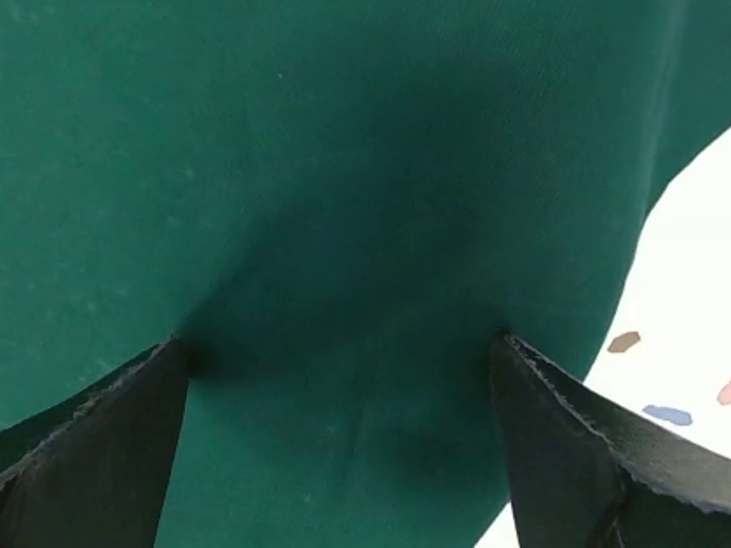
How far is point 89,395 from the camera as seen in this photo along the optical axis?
111 millimetres

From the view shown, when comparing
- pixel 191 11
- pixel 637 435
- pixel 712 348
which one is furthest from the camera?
pixel 712 348

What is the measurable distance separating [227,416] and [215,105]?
0.073 meters

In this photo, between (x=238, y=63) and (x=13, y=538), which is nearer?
(x=13, y=538)

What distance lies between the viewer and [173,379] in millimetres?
140

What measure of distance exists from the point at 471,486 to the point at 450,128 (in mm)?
91

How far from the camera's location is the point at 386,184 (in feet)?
0.462

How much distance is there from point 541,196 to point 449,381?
0.160ft

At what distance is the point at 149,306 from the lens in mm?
153

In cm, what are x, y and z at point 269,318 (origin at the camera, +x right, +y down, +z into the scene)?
(-2.1, 1.0, 15.3)

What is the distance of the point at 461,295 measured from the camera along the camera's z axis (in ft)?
0.502

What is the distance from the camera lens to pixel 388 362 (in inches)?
6.25

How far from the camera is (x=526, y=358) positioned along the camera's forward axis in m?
0.128

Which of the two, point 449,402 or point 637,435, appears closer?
point 637,435

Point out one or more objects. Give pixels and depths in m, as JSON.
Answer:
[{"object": "green cloth", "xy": [245, 74], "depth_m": 0.131}]

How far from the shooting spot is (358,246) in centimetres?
14.6

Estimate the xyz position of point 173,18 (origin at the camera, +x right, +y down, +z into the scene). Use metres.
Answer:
(-0.036, -0.048, 0.126)

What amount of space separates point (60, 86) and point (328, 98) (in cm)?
5.3
